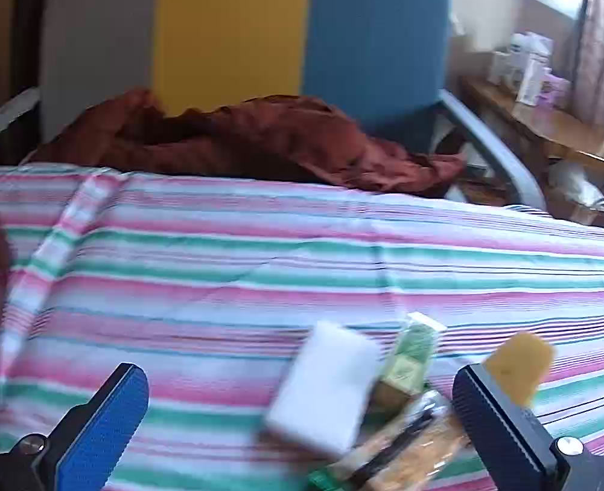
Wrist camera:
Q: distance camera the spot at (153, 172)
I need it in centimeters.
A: 49 cm
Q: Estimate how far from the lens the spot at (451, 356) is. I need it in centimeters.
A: 28 cm
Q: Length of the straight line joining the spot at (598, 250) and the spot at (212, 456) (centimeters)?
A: 58 cm
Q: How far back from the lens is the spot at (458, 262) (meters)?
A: 0.38 m
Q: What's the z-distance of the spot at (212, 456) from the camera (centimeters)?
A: 20 cm
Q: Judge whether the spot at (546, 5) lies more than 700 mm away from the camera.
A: yes
